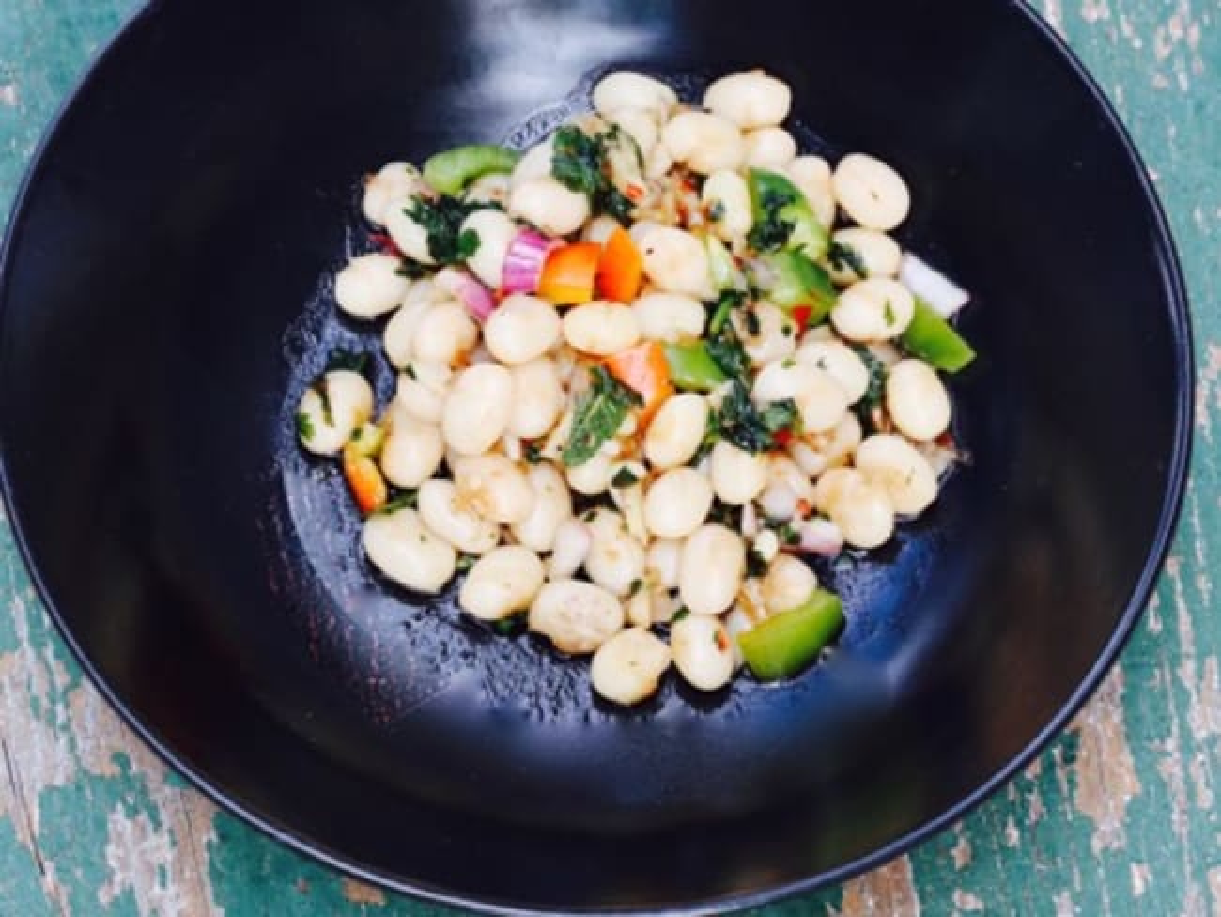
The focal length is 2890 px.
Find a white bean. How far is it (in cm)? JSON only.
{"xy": [575, 615], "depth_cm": 57.5}
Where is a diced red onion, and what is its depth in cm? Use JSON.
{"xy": [932, 286], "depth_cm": 60.1}
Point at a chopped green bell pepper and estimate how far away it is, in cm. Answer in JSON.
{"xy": [791, 637], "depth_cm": 57.6}
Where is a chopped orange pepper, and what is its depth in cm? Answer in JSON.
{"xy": [643, 374], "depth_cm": 57.5}
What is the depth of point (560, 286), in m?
0.58
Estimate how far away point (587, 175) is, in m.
0.58
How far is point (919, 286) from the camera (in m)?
0.60
